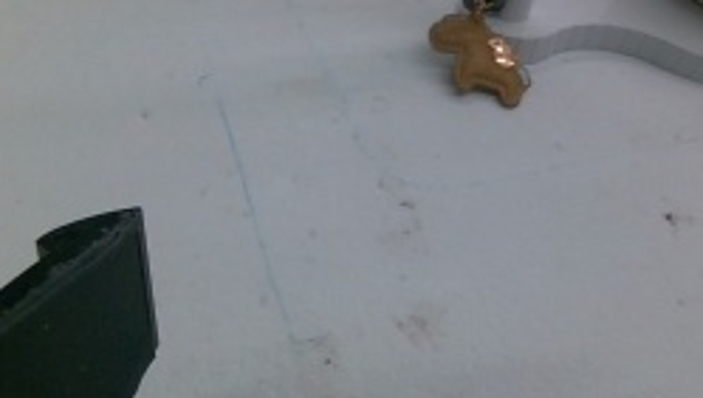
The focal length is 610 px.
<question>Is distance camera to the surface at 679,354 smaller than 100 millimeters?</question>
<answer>no</answer>
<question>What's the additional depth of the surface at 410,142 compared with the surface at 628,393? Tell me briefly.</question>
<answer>Around 72 millimeters, I think.</answer>
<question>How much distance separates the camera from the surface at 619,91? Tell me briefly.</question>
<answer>Maybe 310 millimeters.</answer>
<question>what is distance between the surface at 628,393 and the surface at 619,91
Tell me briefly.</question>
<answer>Straight line: 171 millimeters.</answer>
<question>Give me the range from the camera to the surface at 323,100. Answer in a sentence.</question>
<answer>The camera is 285 millimeters from the surface at 323,100.</answer>
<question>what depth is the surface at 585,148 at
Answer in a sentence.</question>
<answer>It's 279 millimeters away.</answer>
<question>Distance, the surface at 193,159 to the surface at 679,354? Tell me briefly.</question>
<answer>Looks like 198 millimeters.</answer>
